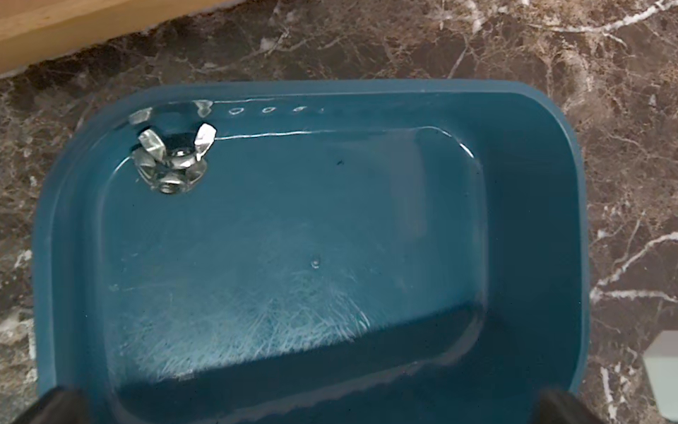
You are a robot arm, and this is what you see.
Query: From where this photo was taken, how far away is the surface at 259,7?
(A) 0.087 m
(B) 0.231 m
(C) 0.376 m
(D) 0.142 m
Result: B
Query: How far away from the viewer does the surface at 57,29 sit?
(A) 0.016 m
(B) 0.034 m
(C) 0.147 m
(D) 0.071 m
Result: C
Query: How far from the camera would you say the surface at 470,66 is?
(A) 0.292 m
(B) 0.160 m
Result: A
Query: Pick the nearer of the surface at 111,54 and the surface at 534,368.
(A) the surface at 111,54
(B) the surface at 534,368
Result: A
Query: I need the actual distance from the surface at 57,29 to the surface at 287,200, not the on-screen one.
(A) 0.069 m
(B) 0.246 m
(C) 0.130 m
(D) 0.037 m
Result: C
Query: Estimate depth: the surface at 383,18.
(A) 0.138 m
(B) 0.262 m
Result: B
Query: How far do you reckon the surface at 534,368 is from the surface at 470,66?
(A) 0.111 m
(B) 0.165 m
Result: B
